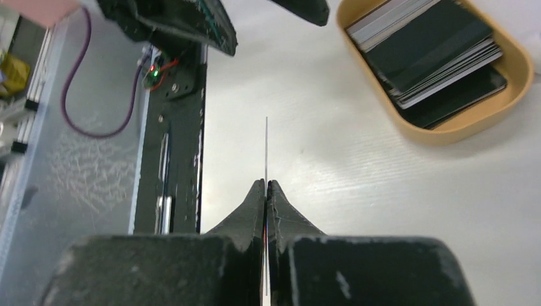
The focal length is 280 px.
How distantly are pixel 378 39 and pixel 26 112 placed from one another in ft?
2.593

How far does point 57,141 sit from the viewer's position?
572mm

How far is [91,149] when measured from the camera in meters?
0.504

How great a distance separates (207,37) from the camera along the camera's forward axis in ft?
0.560

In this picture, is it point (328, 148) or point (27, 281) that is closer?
point (328, 148)

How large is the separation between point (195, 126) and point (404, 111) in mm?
276

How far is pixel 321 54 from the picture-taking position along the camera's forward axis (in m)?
0.343

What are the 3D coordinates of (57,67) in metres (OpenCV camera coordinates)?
(-0.525, -0.214, 0.677)

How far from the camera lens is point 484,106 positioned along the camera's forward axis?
0.239 m

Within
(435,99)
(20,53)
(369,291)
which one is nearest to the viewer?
(369,291)

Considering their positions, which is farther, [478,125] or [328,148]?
[328,148]

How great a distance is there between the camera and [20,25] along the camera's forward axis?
382.0 centimetres

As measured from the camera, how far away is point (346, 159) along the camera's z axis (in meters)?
0.290

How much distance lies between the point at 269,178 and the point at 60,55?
69.8 centimetres

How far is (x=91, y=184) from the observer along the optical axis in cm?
47.3

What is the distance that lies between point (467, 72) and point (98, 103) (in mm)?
592

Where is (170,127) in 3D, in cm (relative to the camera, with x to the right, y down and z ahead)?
(-15.3, -4.0, 42.4)
